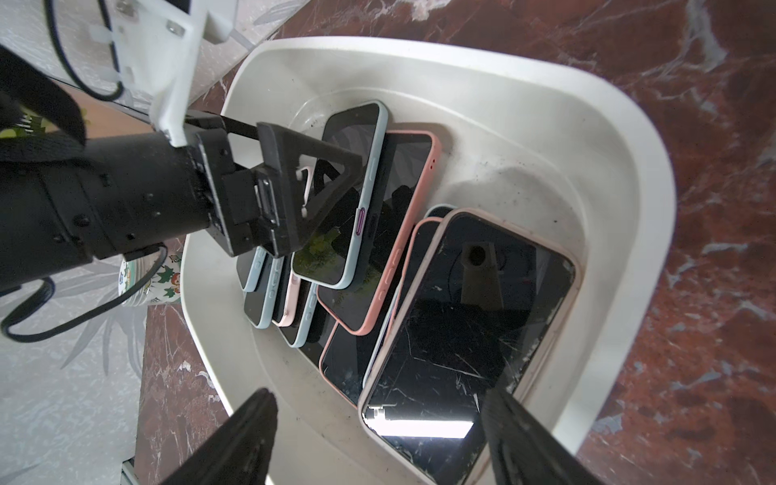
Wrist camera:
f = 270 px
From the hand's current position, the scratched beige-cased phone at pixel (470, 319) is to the right.
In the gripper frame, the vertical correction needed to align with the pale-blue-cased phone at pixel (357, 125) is 7 centimetres up.
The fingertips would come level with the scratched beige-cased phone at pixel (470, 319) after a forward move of 7 centimetres.
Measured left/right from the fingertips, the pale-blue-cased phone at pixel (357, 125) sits 2 centimetres left.
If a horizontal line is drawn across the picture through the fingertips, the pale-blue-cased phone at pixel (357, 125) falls above it.
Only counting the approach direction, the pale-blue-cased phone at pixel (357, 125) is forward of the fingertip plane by 19 centimetres.
